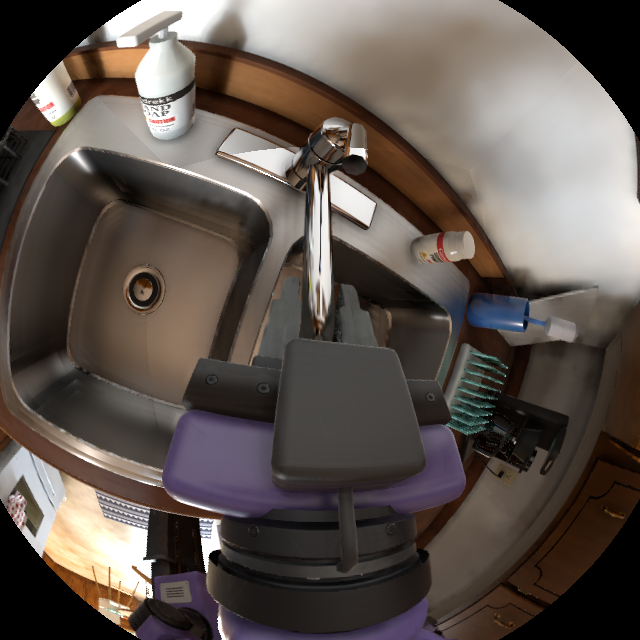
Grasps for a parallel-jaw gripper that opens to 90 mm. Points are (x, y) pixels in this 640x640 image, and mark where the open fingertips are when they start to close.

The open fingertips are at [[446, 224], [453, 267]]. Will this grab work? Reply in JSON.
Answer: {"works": true}

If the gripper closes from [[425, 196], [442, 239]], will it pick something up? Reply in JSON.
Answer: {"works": false, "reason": "finger_hits_object"}

